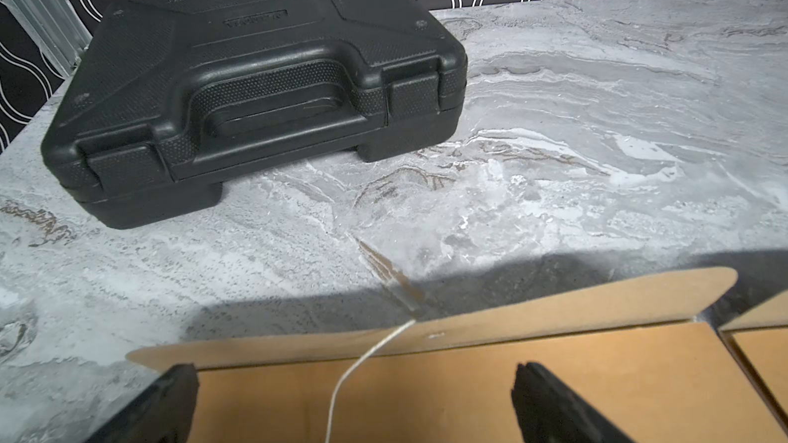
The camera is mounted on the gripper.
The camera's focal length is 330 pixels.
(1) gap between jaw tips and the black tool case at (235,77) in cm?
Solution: 16.7
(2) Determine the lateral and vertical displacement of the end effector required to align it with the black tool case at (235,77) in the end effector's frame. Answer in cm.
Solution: 7.2 left; 5.8 up
